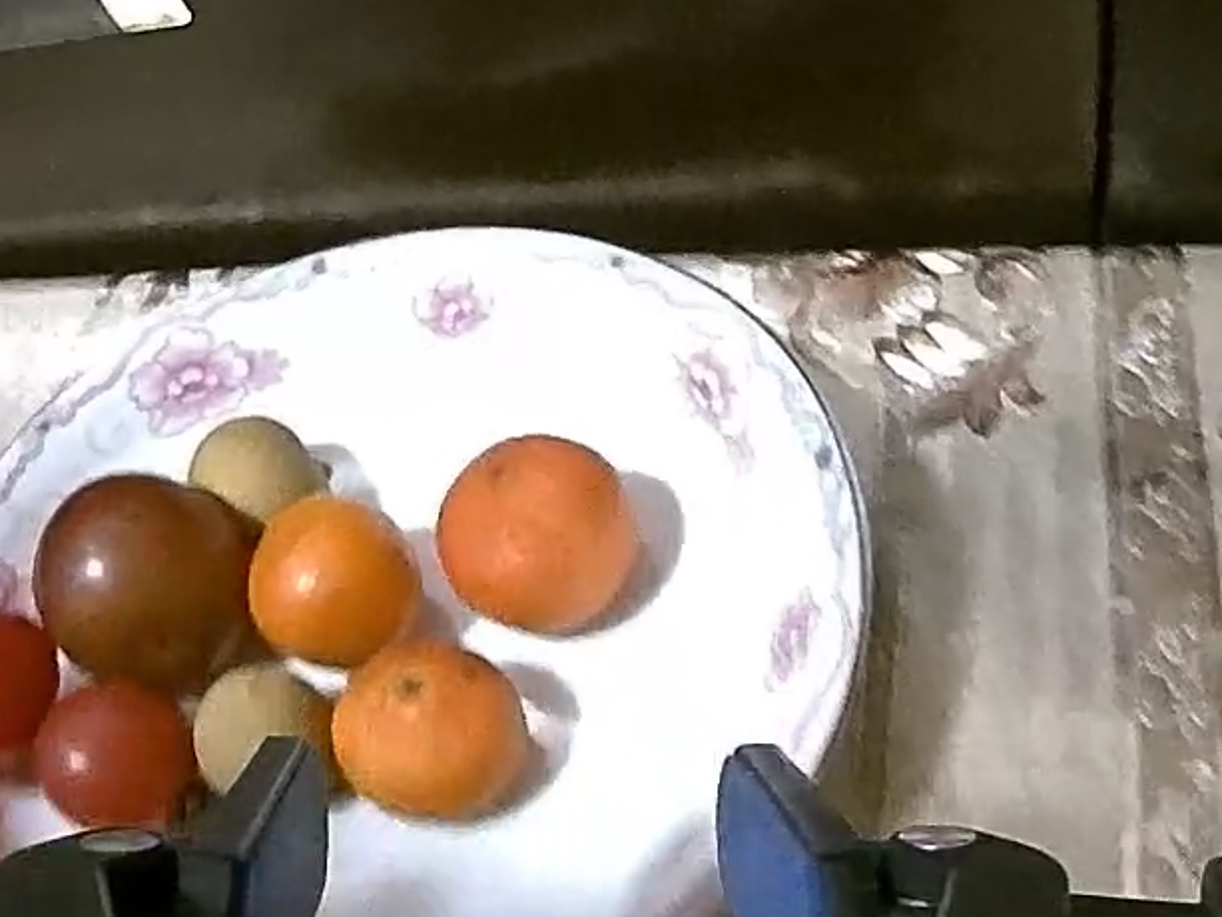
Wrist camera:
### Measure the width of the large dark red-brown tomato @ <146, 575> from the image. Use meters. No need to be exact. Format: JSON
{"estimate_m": 0.04}

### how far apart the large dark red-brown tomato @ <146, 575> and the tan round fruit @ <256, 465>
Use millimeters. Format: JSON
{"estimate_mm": 36}

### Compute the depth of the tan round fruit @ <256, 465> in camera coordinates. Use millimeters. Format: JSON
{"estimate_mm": 278}

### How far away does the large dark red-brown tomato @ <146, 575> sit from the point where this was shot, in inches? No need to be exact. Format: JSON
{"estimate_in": 10}

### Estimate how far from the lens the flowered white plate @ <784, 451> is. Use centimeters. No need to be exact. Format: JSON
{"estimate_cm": 25}

